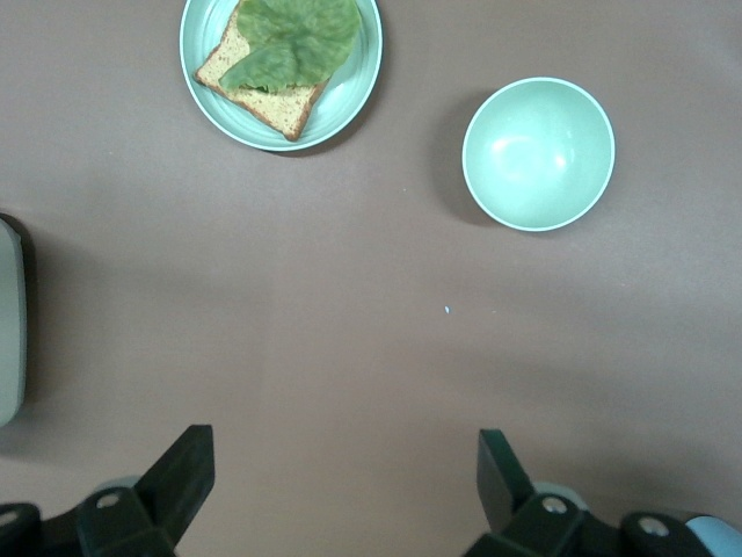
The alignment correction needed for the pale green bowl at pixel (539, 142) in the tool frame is 17.2 cm right and 17.6 cm up.
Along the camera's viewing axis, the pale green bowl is 44.0 cm out.
